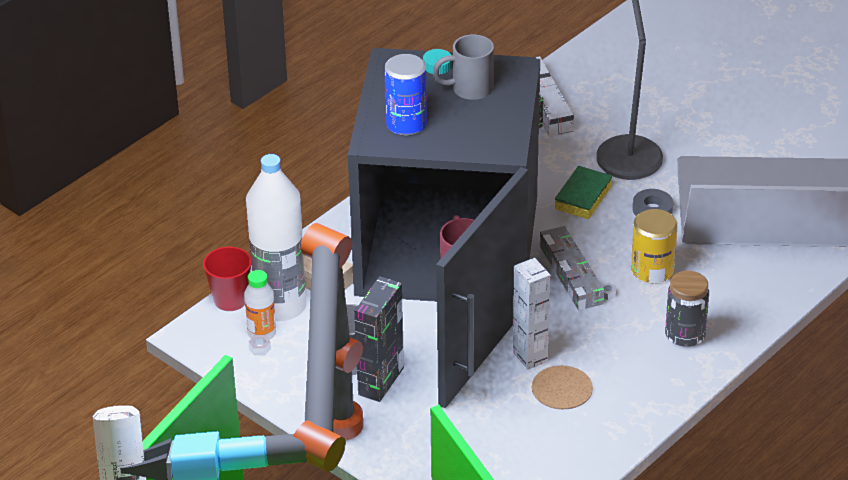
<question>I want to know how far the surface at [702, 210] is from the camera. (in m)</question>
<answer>Maybe 3.96 meters.</answer>
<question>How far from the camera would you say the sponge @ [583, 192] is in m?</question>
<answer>The sponge @ [583, 192] sits about 4.15 meters away.</answer>
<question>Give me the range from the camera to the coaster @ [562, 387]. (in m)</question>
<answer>Close to 3.82 meters.</answer>
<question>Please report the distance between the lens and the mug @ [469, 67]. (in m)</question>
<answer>3.86 meters.</answer>
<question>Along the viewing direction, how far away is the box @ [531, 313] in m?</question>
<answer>It's about 3.77 meters away.</answer>
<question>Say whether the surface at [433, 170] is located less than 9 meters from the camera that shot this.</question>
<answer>yes</answer>
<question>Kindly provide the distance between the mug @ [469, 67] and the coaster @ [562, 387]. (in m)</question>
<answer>0.54 meters</answer>
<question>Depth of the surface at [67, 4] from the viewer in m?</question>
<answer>Estimated at 4.99 meters.</answer>
